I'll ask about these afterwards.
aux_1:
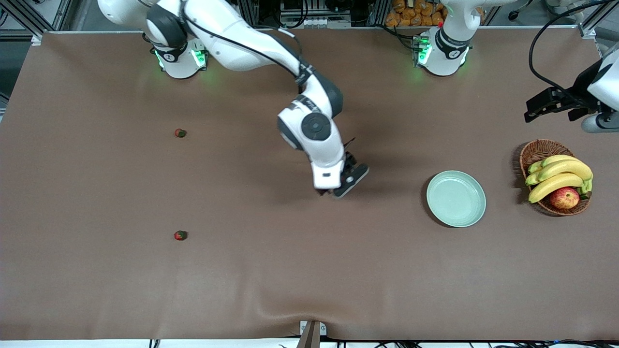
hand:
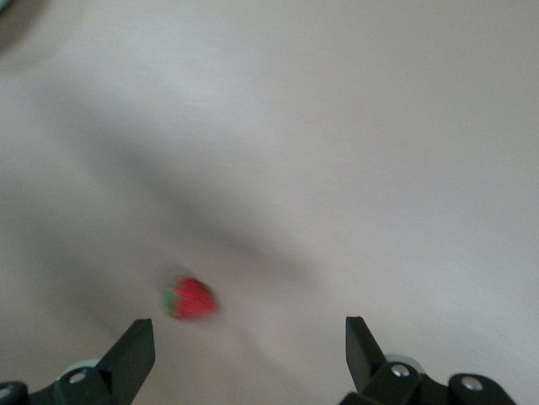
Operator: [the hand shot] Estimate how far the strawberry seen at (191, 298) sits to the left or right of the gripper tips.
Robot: Approximately 4.7 centimeters to the left.
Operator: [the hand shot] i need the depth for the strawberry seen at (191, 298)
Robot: About 23.6 centimeters.
